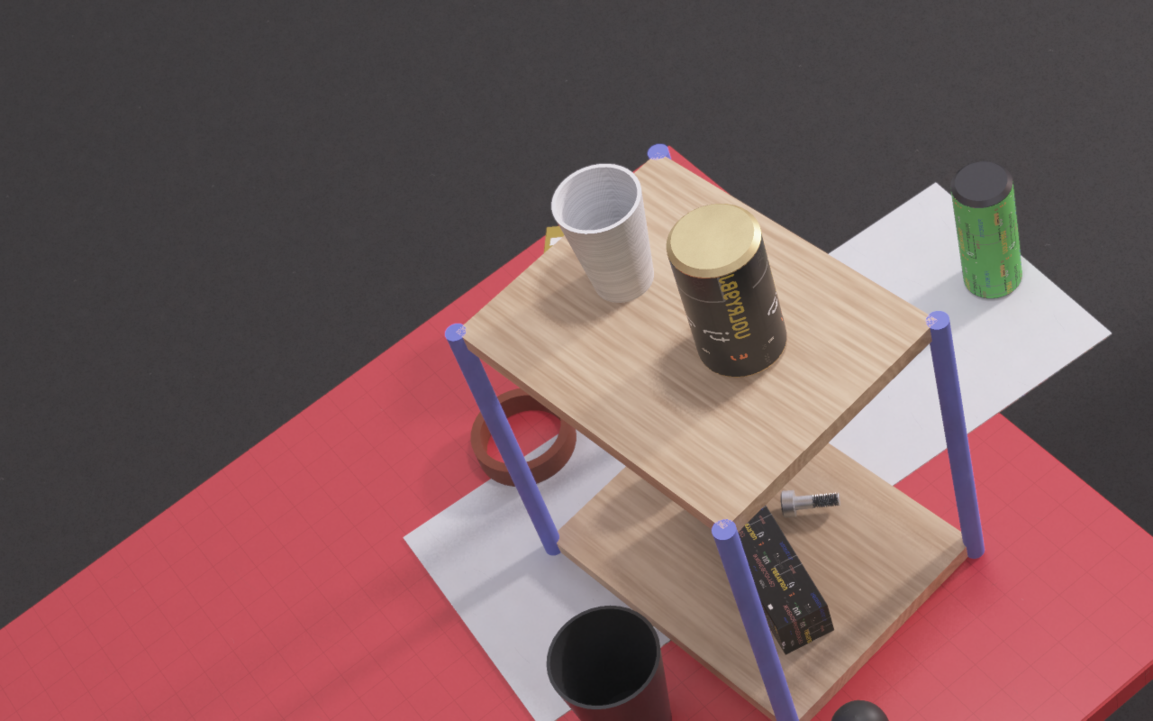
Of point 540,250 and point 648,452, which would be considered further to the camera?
point 540,250

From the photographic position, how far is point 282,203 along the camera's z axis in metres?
3.045

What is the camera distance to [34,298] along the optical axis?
3.047m

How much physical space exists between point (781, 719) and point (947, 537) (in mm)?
222

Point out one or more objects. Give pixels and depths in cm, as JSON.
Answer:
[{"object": "bolt", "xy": [805, 502], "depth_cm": 172.6}]

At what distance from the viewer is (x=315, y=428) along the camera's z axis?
194.8 cm

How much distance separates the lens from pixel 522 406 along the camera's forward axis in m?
1.892

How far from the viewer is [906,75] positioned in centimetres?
290.1

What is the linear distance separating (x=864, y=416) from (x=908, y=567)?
0.172 meters

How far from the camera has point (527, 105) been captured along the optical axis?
304.7 cm

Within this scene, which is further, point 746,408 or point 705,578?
point 705,578

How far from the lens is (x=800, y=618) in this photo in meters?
1.630

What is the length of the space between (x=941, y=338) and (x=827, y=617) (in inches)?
11.65

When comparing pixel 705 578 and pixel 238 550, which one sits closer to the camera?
pixel 705 578

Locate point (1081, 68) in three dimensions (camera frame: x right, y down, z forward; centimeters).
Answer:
(70.1, -40.6, 283.0)

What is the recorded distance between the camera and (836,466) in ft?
5.774

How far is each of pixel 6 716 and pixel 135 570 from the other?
0.173 metres

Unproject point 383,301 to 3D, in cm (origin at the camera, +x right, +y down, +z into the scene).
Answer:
(-27.2, -8.3, 287.6)
